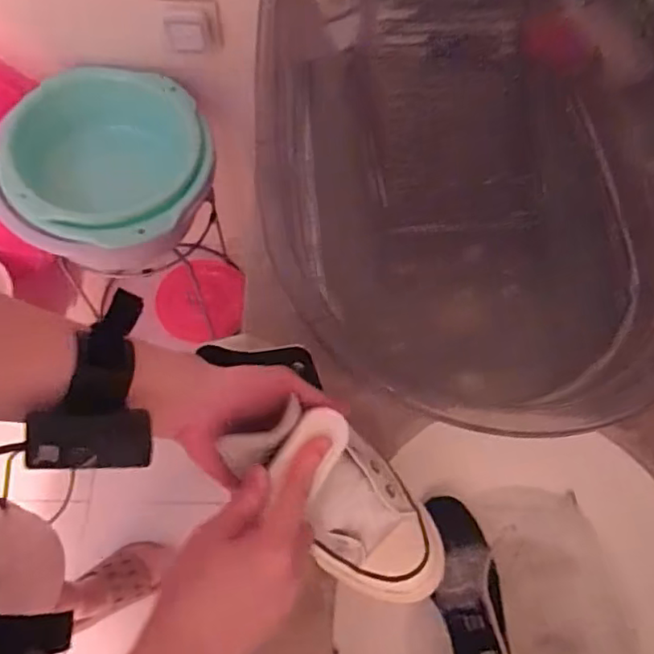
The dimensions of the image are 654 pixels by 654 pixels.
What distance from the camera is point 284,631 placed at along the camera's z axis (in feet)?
1.598

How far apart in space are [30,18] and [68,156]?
0.232m

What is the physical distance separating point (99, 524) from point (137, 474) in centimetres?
12.3

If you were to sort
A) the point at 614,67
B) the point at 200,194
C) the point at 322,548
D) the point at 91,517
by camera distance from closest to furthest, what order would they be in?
the point at 322,548, the point at 614,67, the point at 200,194, the point at 91,517

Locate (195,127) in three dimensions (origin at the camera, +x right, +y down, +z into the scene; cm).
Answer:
(-23.0, -35.0, 108.2)

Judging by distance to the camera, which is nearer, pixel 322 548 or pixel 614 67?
pixel 322 548

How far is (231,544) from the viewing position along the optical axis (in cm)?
37.1

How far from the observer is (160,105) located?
107.0 cm

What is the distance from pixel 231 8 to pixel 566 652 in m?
1.098

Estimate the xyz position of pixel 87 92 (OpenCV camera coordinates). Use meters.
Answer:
(-0.406, -0.397, 1.048)

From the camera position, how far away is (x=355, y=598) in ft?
2.476

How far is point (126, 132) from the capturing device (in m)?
1.071

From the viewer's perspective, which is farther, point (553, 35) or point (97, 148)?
point (97, 148)

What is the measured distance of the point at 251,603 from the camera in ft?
1.186

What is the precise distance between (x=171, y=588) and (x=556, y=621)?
462 mm

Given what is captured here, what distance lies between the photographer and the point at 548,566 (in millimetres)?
652

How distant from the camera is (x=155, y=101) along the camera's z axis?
3.490 feet

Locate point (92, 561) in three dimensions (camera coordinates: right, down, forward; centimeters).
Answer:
(-47.1, 47.2, 122.3)

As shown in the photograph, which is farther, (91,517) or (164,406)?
(91,517)

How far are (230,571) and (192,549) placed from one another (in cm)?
2.8

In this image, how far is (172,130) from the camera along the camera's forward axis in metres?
1.079

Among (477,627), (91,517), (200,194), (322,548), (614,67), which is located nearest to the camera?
(322,548)

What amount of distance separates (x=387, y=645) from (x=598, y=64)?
76.8 cm
